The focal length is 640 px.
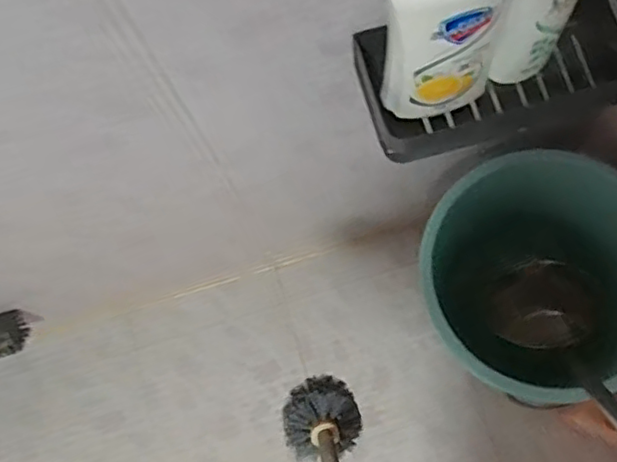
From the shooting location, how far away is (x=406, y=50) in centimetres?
56.1

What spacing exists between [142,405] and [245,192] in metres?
0.496

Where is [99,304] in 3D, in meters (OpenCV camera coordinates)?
(-0.360, 0.135, 1.197)

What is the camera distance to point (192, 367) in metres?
1.217

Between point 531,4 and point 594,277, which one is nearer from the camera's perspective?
point 531,4

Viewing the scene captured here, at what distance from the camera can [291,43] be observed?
0.658 m

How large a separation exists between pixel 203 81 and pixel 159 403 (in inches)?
28.26

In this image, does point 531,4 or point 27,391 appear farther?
point 27,391

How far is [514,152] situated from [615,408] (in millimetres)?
453

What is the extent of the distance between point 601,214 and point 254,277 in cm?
64.8

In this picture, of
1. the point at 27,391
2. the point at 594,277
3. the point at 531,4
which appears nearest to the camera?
the point at 531,4

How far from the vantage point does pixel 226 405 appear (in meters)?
1.202

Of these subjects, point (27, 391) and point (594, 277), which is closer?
point (594, 277)

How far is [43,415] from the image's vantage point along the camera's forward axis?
1.204 m

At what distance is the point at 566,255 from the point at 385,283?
1.233ft

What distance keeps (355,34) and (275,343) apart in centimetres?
71.0

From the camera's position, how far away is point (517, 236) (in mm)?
1033

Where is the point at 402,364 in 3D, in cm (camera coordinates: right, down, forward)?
(18.4, 25.8, 119.3)

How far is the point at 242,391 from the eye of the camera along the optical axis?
3.958 feet

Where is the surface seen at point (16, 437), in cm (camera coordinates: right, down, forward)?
(-50.7, 37.2, 120.5)

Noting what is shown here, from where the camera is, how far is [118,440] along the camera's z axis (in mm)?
1180

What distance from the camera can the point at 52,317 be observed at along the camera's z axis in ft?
3.921

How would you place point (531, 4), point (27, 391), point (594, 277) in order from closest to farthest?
point (531, 4), point (594, 277), point (27, 391)
